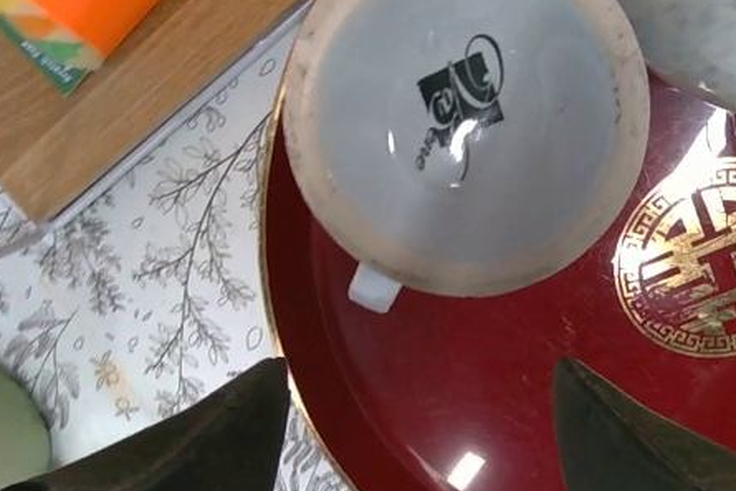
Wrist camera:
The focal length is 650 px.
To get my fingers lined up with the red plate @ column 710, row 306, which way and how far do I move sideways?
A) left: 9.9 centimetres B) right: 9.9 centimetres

B) right: 9.9 centimetres

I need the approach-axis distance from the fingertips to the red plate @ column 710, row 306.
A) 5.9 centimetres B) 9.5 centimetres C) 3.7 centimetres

A) 5.9 centimetres

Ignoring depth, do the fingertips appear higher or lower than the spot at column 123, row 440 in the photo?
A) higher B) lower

A) higher

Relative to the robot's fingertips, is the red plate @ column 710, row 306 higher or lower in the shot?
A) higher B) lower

A) higher

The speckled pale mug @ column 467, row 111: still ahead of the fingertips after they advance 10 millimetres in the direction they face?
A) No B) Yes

B) Yes

